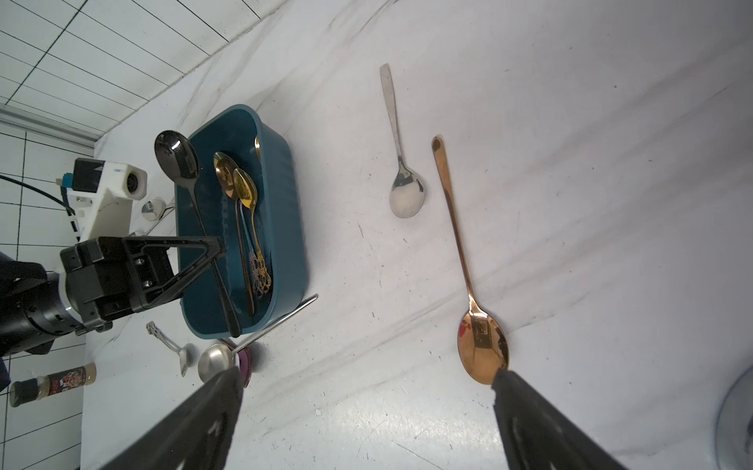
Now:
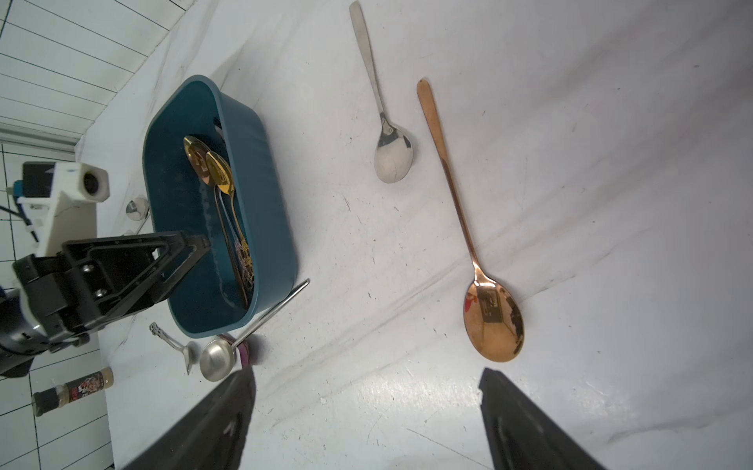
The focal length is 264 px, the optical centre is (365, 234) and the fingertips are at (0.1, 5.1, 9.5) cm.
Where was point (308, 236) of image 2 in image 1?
[321, 255]
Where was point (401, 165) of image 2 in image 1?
[414, 204]
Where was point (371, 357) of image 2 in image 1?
[369, 373]
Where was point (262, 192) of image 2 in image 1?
[286, 212]
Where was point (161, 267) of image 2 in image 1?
[198, 267]
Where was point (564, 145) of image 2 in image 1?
[549, 206]
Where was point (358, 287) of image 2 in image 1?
[363, 307]
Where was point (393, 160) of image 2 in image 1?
[406, 199]
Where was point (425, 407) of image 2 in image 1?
[416, 424]
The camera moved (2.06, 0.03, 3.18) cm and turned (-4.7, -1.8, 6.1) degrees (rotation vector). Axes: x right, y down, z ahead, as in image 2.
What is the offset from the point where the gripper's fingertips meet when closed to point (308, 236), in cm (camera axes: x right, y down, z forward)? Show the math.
In image 1: (321, 255)
Lens distortion: small
With the camera's turn undone = (321, 255) rotated by (4.7, 1.8, -6.1) degrees = (331, 237)
Disparity in x = 331 - 308 = 23 px
Pixels from centre = 331 - 365 = -34 px
Depth = (focal length * move right - pixels from centre * move ahead) / disparity = (264 * 2.06 - (-34) * 3.18) / 23 = (543.84 - (-108.12)) / 23 = 651.96 / 23 = 28.3 cm
Right of the camera = (x - centre x) * depth / focal length = (308 - 365) * 28.3 / 264 = -6.1 cm
Down from the camera = (y - centre y) * depth / focal length = (236 - 234) * 28.3 / 264 = 0.2 cm
Offset = (right, down, depth) - fingertips = (-6.1, 0.2, 28.3) - (0.1, 5.1, 9.5) = (-6.2, -4.9, 18.8) cm
Between the fingers? no
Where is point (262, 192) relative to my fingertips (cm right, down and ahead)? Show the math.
In image 1: (286, 212)
Lens distortion: small
With the camera's turn undone = (286, 212) rotated by (4.7, 1.8, -6.1) degrees = (291, 198)
Disparity in x = 291 - 262 = 29 px
Pixels from centre = 291 - 365 = -74 px
Depth = (focal length * move right - pixels from centre * move ahead) / disparity = (264 * 2.06 - (-74) * 3.18) / 29 = (543.84 - (-235.32)) / 29 = 779.16 / 29 = 26.9 cm
Right of the camera: about -10.5 cm
Down from the camera: about -4.0 cm
Offset = (right, down, depth) - fingertips = (-10.5, -4.0, 26.9) - (0.1, 5.1, 9.5) = (-10.6, -9.1, 17.4) cm
Between the fingers? no
